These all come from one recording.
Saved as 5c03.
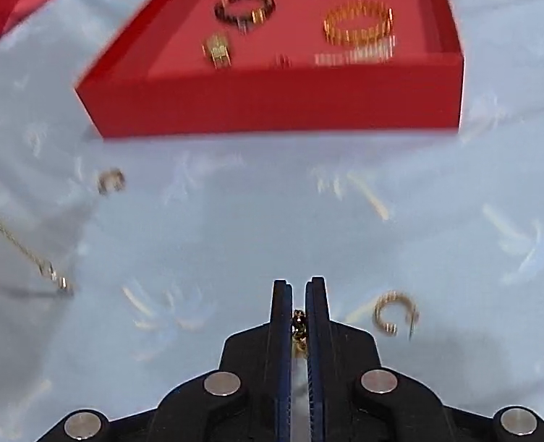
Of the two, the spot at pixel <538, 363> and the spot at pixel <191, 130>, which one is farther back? Farther: the spot at pixel <191, 130>
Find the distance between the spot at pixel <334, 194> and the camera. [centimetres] That's 23.0 cm.
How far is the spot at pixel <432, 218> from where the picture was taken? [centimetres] About 20.7 cm from the camera.
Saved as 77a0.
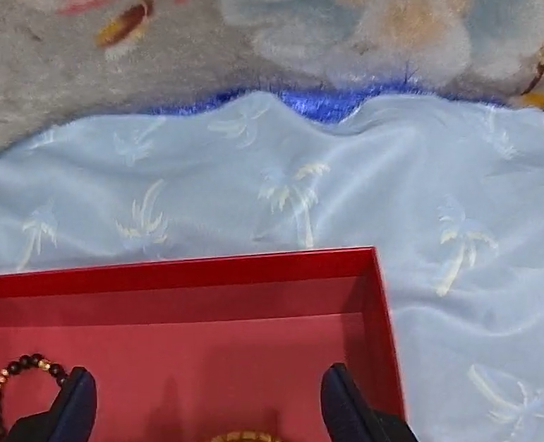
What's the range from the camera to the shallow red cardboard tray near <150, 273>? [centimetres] About 19.2 cm from the camera.
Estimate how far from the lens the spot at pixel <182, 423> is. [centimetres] The camera is 18.3 cm from the spot at pixel <182, 423>.
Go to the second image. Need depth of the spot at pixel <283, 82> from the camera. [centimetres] I'd estimate 30.7 cm.
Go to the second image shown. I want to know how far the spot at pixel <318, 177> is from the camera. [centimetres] Close to 23.5 cm.
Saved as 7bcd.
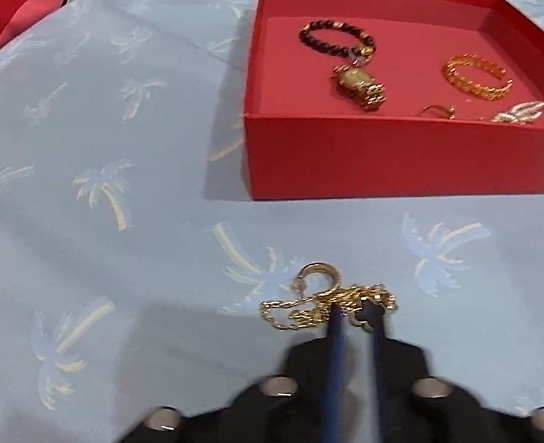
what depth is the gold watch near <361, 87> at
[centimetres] I'd estimate 22.6 cm.
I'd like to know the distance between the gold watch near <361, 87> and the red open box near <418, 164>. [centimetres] Somewhere around 8.6 cm.
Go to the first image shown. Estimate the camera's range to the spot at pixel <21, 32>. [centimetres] Roughly 51.1 cm from the viewpoint.
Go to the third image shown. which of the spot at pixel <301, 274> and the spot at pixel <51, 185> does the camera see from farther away The spot at pixel <51, 185> is more distant.
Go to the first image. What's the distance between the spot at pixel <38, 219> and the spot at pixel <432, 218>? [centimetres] That's roughly 23.8 cm.
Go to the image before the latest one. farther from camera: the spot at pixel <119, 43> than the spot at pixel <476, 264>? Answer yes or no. yes
